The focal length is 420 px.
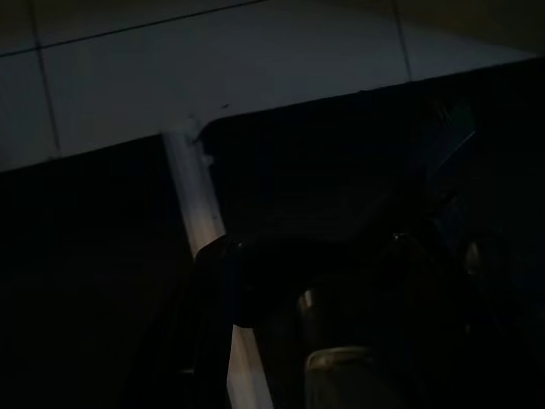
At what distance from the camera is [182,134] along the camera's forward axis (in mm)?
682

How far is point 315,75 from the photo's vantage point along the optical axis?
680mm

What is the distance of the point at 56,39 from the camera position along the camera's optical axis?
0.689 metres

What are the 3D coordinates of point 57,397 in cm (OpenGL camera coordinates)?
(-34.9, -31.3, -68.6)

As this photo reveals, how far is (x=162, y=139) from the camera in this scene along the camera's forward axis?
683mm

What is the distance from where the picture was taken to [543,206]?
671 millimetres

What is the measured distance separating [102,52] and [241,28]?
23.6 cm

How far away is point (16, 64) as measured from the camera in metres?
0.690

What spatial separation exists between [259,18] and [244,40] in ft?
0.144

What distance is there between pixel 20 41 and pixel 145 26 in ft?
0.696

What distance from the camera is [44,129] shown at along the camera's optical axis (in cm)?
68.7

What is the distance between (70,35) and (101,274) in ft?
1.322

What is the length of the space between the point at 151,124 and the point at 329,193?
31.4cm

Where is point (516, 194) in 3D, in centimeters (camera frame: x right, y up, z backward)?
(40.0, 1.6, -67.2)

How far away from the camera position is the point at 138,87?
0.684m

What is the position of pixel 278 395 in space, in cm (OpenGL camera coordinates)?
(1.0, -31.2, -68.9)

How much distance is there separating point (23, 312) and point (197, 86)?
46.7 centimetres

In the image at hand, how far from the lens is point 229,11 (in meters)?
0.684
